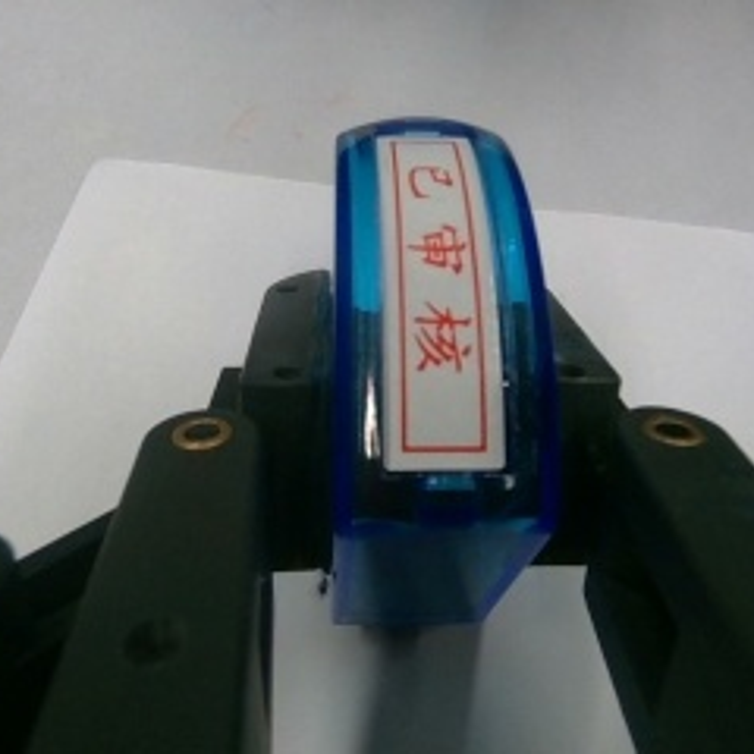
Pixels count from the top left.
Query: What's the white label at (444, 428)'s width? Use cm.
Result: approximately 1.3 centimetres
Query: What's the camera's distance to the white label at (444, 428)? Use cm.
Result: approximately 7.2 centimetres
